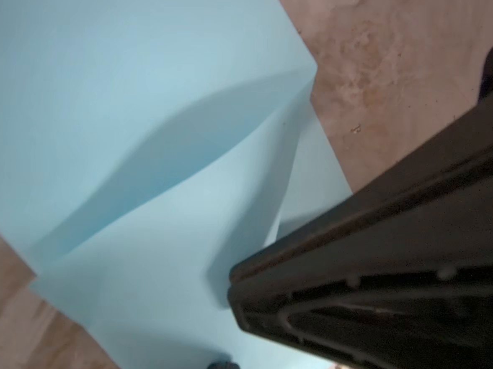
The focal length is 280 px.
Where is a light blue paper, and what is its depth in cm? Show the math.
Position in the image: (98, 91)
Opposite edges: (2, 236), (277, 0)
Apparent size = √((277 − 2)² + (236 − 0)²) = 362 px
True size ≈ 10.4 cm
Distance from the camera = focal length × true size ÷ apparent size = 280 × 10.4 ÷ 362 = 8.0 cm
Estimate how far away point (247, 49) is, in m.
0.089
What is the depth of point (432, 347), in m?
0.067
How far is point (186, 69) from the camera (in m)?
0.083
